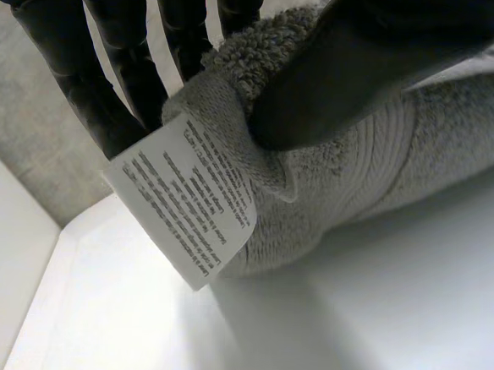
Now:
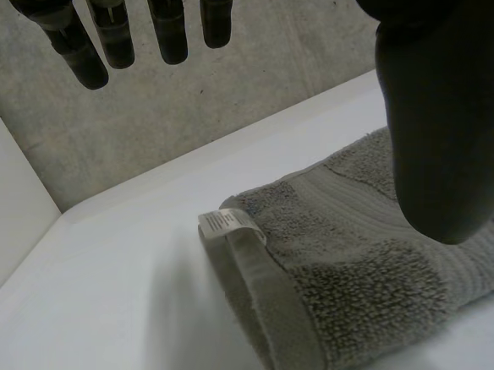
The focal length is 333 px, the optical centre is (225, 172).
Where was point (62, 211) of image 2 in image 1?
[62, 226]
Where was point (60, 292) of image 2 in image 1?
[92, 294]
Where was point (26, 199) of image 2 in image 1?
[30, 222]
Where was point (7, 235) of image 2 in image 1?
[24, 255]
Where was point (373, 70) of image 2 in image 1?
hidden
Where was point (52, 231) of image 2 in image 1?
[59, 246]
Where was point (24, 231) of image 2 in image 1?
[36, 250]
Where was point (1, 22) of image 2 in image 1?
out of view
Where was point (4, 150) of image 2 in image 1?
[2, 181]
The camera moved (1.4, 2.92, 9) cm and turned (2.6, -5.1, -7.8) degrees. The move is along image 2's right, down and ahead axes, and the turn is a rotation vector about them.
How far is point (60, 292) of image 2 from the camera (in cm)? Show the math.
In image 1: (92, 294)
Lens distortion: small
With the camera's turn undone = (92, 294) rotated by (-2.6, 5.1, 7.8) degrees = (107, 290)
Disparity in x = 107 − 60 = 47 px
Pixels from centre = 107 − 225 = -118 px
Depth = (focal length × move right − pixels from centre × move ahead) / disparity = (333 × 1.4 − (-118) × 9) / 47 = (466.2 − (-1062)) / 47 = 1528.2 / 47 = 32.5 cm
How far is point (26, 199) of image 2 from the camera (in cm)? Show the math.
In image 1: (30, 222)
Lens distortion: small
With the camera's turn undone = (30, 222) rotated by (-2.6, 5.1, 7.8) degrees = (61, 211)
Disparity in x = 61 − 26 = 35 px
Pixels from centre = 61 − 225 = -164 px
Depth = (focal length × move right − pixels from centre × move ahead) / disparity = (333 × 1.4 − (-164) × 9) / 35 = (466.2 − (-1476)) / 35 = 1942.2 / 35 = 55.5 cm
